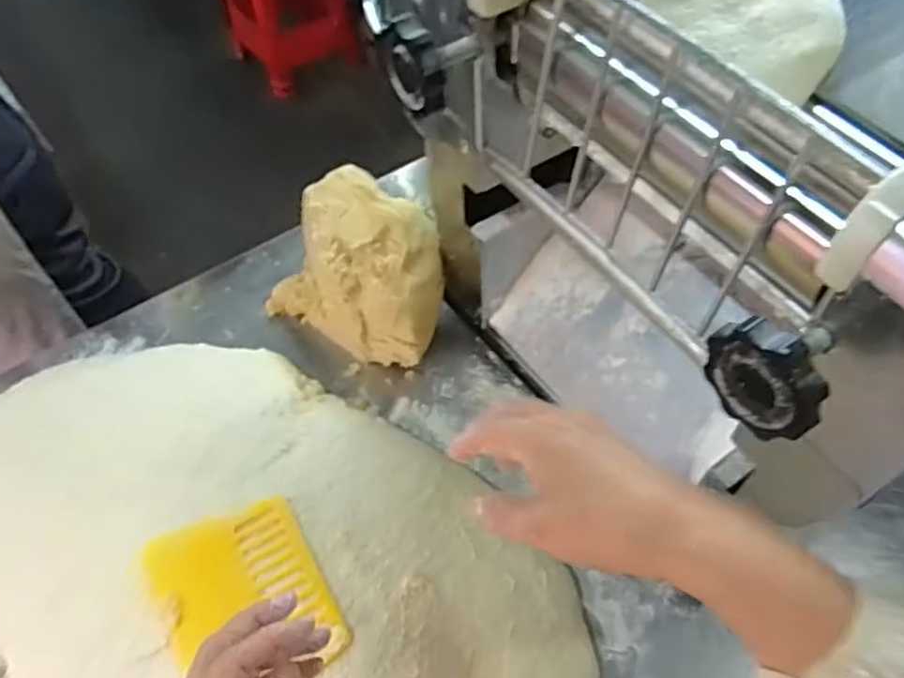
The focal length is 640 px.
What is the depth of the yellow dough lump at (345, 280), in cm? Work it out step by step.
Edges: (406, 198), (354, 358)
Real size: about 18.1 cm
Size in pixels = sqrt((406 - 354)^2 + (358 - 198)^2) = 168 px
Distance from the camera = focal length * real size / size in pixels = 640 * 18.1 / 168 = 69.0 cm
